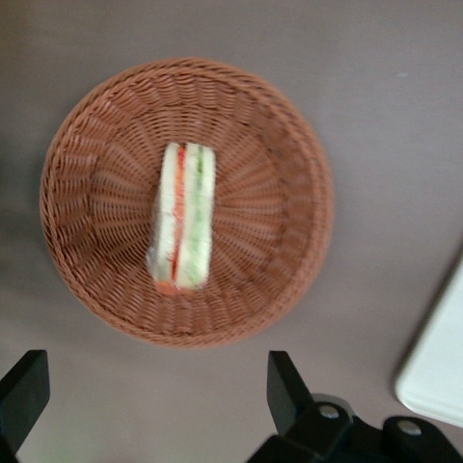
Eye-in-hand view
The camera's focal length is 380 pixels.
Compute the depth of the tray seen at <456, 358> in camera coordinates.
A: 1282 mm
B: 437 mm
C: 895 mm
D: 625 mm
B
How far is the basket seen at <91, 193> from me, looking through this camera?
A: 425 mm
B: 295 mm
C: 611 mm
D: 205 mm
A
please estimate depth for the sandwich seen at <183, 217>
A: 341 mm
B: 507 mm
A
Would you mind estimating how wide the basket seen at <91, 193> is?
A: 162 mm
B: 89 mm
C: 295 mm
C
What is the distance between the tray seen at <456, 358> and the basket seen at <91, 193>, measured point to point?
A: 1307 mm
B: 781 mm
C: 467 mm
C
